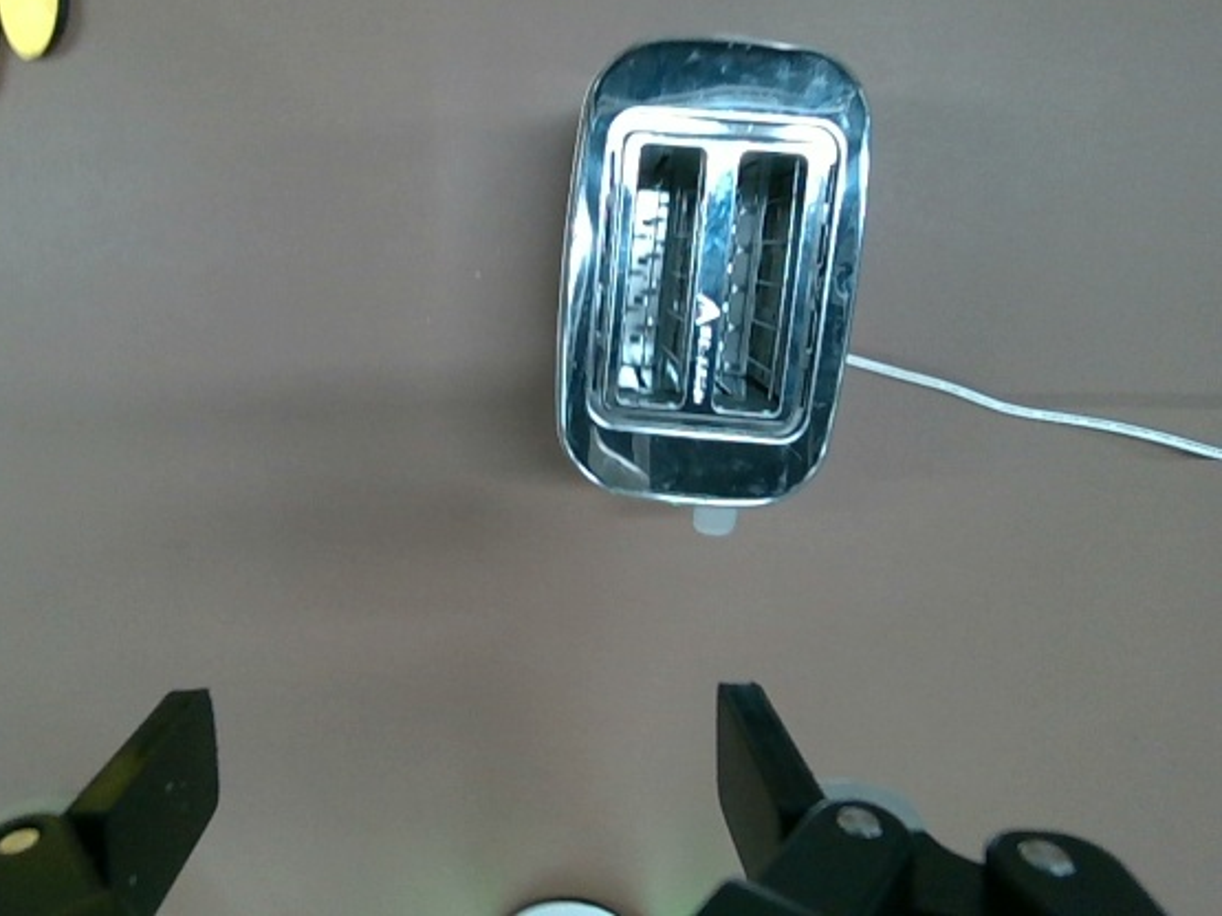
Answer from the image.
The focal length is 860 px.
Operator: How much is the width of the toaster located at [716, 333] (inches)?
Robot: 6.2 inches
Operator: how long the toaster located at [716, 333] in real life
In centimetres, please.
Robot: 24.5 centimetres
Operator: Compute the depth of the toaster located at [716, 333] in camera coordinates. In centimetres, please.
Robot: 45.7 centimetres
